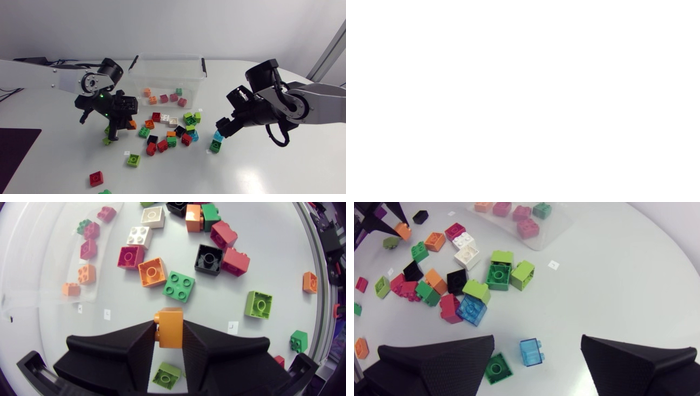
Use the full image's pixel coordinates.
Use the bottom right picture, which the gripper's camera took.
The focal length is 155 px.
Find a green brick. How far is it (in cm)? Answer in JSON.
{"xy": [498, 368], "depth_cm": 17.3}
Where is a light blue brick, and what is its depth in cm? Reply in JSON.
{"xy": [531, 351], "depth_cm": 17.1}
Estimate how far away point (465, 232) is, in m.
0.240
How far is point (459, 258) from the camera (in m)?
0.215
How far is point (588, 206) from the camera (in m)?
0.356
